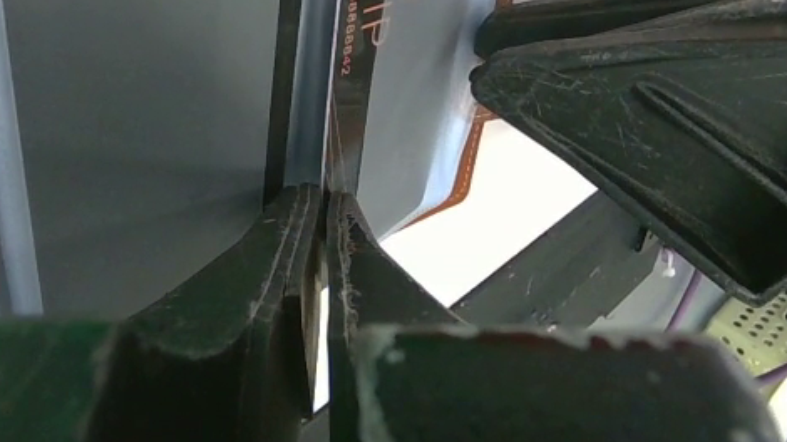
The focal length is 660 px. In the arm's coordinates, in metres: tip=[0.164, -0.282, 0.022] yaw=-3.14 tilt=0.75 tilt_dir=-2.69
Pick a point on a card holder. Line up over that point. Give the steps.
Card holder: pixel (47, 57)
Going straight down, the gripper lands at: (302, 180)
Error right in the image ≈ -0.048 m
Error up in the image ≈ 0.049 m
Image right, in the arm's axes = (cos(yaw), sin(yaw)) = (cos(-3.14), sin(-3.14)) = (-1.000, -0.002)
Image up, in the arm's axes = (-sin(yaw), cos(yaw)) = (0.002, -1.000)
Move = error right × image right + error up × image up = -0.048 × (-1.000, -0.002) + 0.049 × (0.002, -1.000) = (0.048, -0.049) m
Goal = tip + move = (0.164, -0.282) + (0.048, -0.049) = (0.212, -0.331) m
Length of the move = √(0.048² + (-0.049)²) = 0.069 m
Lined up to begin with (within 0.02 m)? 0.069 ≥ 0.02, so no
